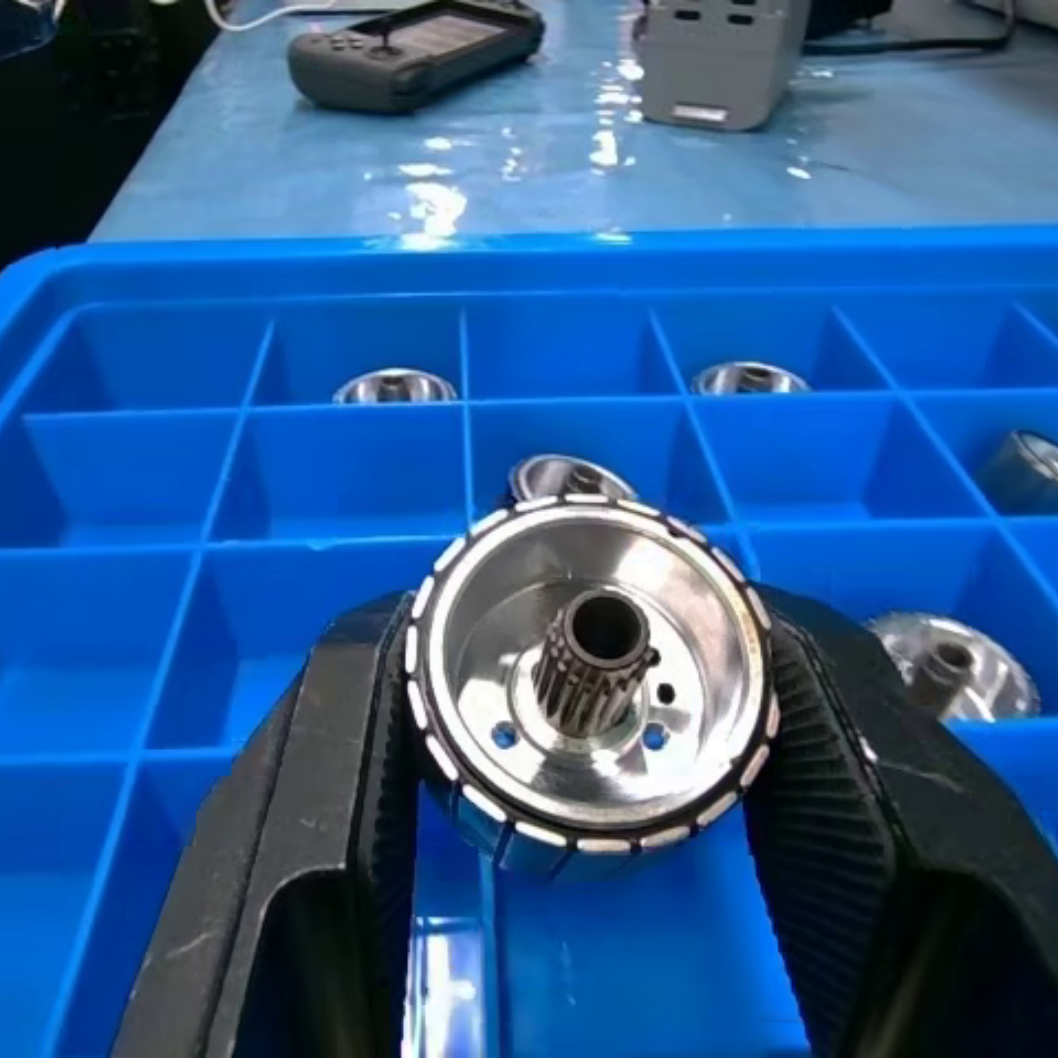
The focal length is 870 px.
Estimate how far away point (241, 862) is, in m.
0.06
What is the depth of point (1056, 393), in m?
0.20
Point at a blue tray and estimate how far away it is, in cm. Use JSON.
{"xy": [60, 578], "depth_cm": 16.3}
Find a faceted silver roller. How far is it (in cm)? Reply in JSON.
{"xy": [589, 671], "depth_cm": 7.7}
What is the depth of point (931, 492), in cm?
18.7
